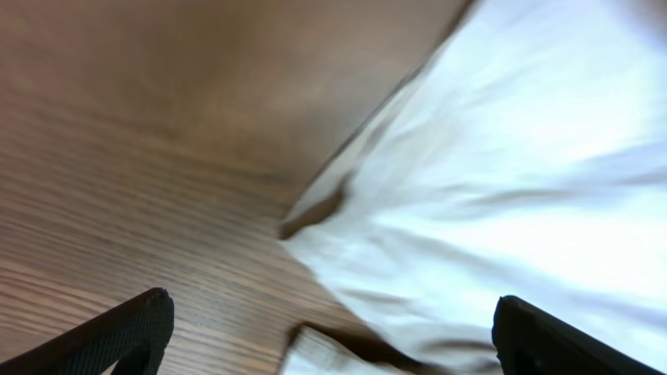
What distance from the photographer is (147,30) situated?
18.5cm

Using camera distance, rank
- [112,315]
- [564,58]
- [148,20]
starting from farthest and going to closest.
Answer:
[564,58]
[148,20]
[112,315]

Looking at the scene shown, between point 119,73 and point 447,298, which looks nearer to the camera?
point 119,73

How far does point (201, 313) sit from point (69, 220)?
3.92 inches

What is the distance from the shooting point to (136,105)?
19.3 cm

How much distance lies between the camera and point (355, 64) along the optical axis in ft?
0.659

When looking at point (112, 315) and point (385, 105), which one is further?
point (385, 105)

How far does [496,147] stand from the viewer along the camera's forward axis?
0.730 ft

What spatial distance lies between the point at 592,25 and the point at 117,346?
28.5 cm

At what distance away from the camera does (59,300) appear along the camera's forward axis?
8.48 inches

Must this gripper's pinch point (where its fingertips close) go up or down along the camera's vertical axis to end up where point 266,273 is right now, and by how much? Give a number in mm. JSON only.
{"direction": "down", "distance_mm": 23}

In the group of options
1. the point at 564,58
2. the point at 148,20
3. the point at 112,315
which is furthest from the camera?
the point at 564,58

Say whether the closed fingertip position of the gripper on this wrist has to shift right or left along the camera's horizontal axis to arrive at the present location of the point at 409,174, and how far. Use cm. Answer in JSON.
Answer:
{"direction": "right", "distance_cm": 4.9}

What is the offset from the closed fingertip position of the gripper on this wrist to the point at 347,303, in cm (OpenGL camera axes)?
(1.0, -4.7, -14.3)

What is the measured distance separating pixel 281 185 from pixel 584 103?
0.206 metres

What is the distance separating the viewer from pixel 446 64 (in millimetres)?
206

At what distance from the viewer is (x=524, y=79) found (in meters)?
0.214

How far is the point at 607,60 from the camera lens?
0.216 metres

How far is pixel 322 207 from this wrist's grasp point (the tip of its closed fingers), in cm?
12.6

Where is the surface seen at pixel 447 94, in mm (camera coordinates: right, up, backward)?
(70, 59, -211)

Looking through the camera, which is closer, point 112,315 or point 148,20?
point 112,315

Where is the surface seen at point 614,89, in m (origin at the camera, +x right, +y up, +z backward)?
(0.185, 0.066, -0.221)

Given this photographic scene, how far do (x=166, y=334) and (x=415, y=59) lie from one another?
0.617 ft

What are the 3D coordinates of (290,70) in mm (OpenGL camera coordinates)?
(-26, 69, -198)

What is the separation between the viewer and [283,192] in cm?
21.4

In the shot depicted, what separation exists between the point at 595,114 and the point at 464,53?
102 mm

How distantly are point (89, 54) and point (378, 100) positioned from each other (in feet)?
0.542
